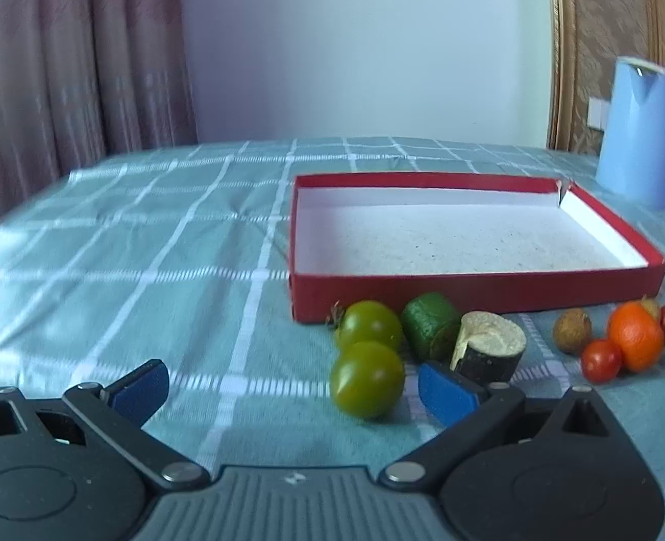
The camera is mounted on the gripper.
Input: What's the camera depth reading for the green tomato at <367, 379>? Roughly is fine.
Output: 15 centimetres
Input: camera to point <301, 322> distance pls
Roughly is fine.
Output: 23 centimetres
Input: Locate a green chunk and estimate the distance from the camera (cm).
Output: <430, 325>, 19 centimetres
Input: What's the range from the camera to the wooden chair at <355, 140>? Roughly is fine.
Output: Not in this picture
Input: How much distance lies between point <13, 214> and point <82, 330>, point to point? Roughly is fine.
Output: 39 centimetres
